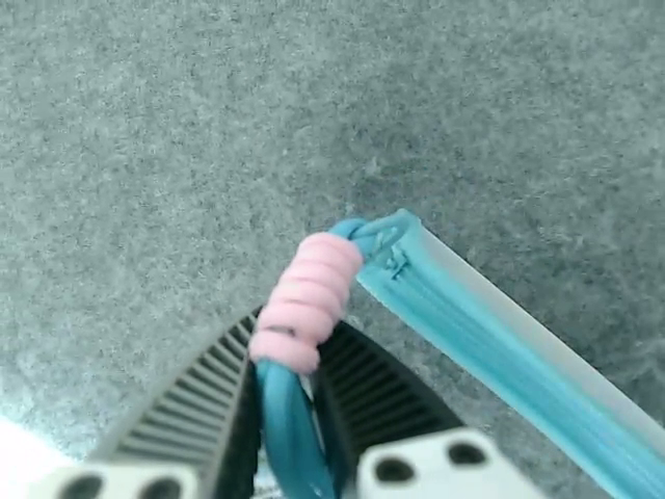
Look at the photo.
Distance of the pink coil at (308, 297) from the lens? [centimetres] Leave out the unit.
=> 10.5
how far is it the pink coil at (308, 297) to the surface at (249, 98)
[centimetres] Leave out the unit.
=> 19.9
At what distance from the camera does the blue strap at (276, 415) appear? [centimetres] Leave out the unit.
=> 9.5
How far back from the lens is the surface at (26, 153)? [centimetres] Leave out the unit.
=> 27.6
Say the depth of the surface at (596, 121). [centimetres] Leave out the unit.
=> 26.2
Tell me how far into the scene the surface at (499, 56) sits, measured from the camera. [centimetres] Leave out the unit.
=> 26.8
